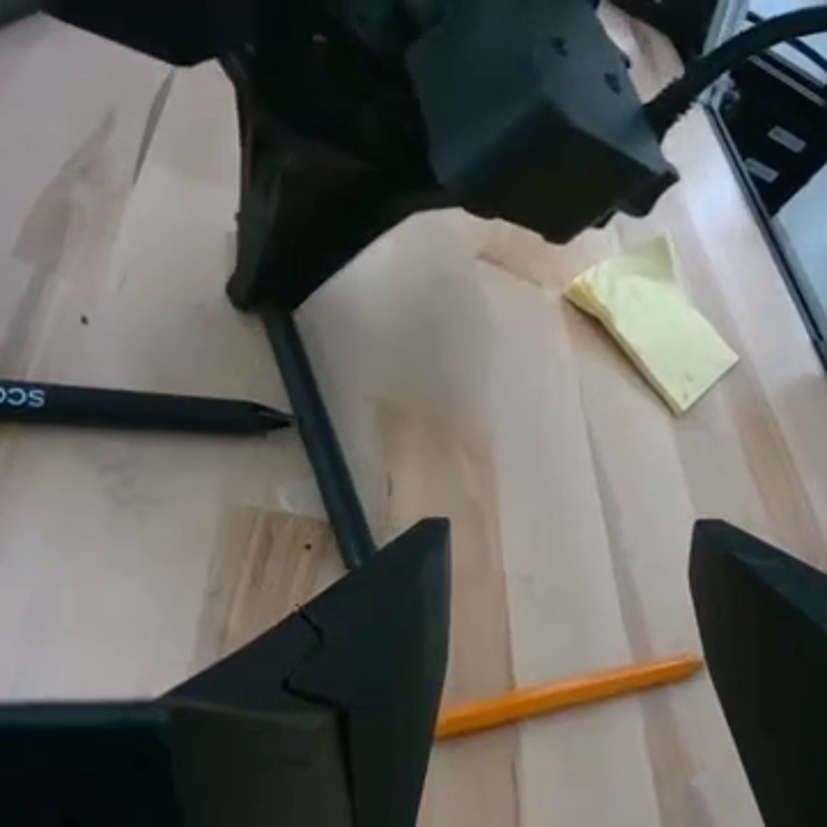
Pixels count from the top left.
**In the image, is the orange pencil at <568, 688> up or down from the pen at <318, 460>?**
down

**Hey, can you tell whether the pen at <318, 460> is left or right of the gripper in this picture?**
left

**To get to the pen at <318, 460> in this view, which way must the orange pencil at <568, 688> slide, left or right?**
left

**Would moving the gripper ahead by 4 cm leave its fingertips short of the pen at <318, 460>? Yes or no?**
yes

